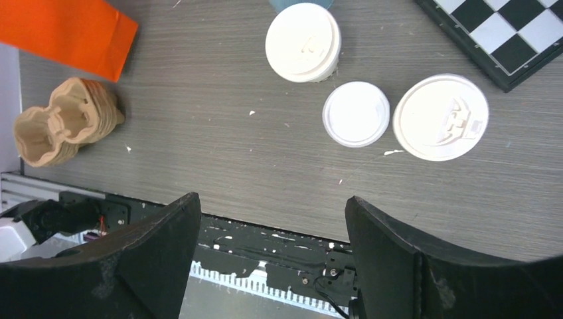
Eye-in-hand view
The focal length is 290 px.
Work out which of the round white plastic lid near (440, 117) and the brown pulp cup carrier near (81, 116) is closer to the camera.
A) the round white plastic lid
B) the brown pulp cup carrier
Answer: A
Find the true width of the brown pulp cup carrier near (81, 116).
A) 16.3 cm
B) 10.4 cm
C) 25.5 cm
D) 6.7 cm
Answer: B
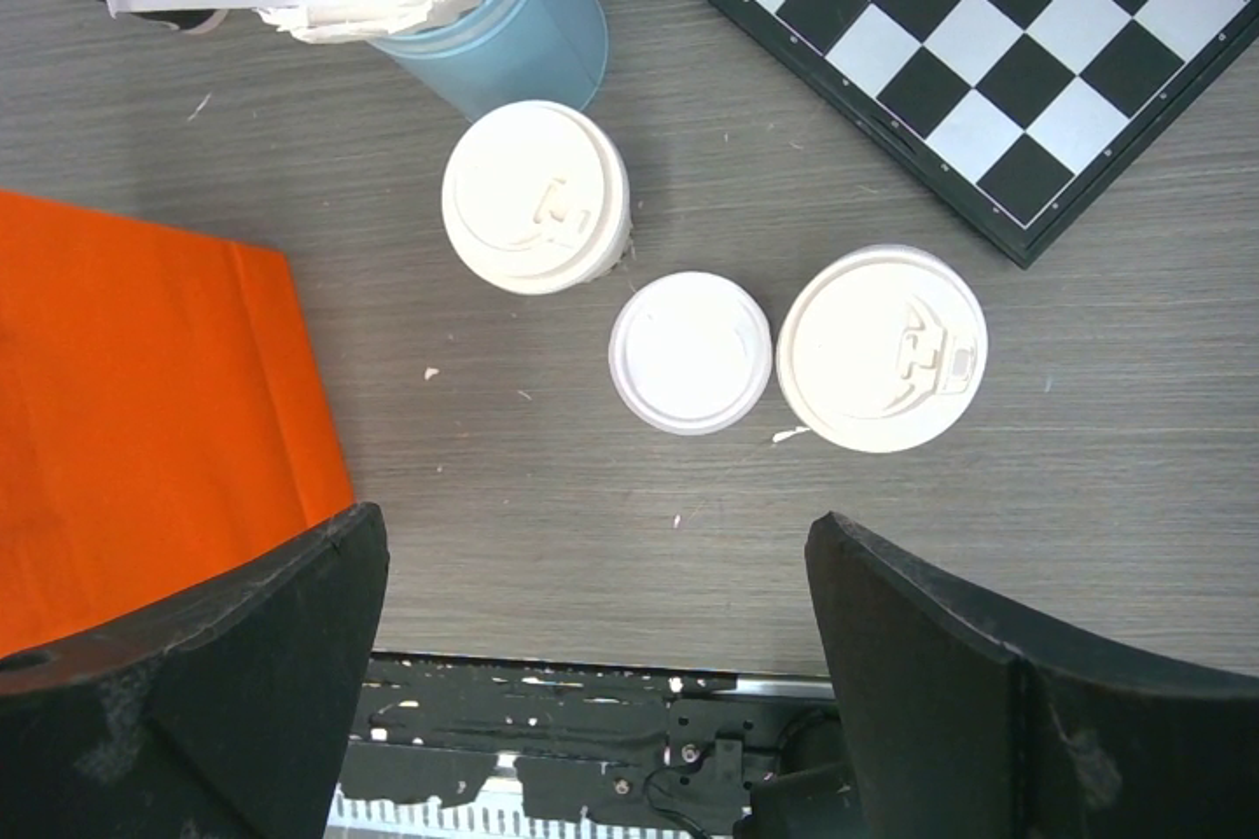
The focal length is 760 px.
Find the true width of the white cup near (534, 175).
A) 18.3 cm
B) 9.0 cm
C) 4.4 cm
D) 37.1 cm
Answer: B
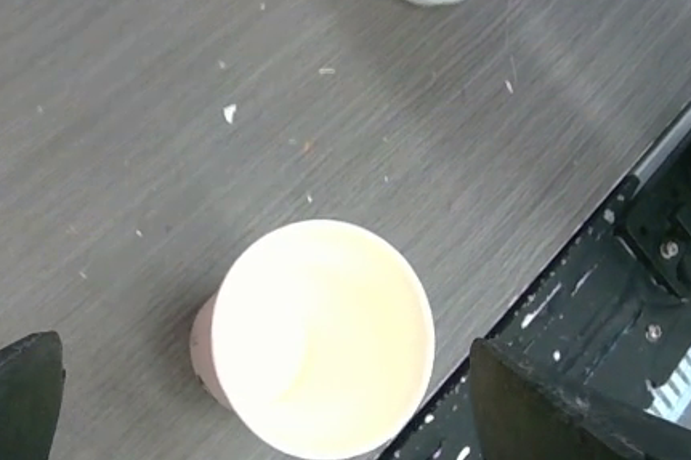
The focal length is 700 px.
Find the true width of the cup near (311, 329).
A) 8.8 cm
B) 5.5 cm
Answer: A
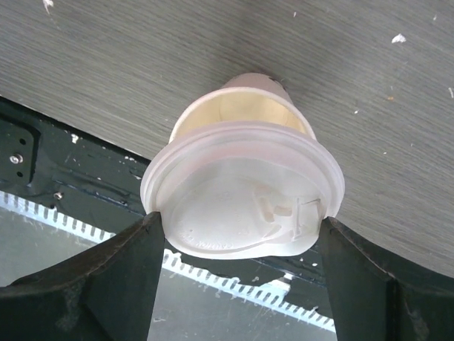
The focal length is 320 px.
Find the true width of the lid near (242, 182).
A) 4.0 cm
B) 8.8 cm
Answer: B
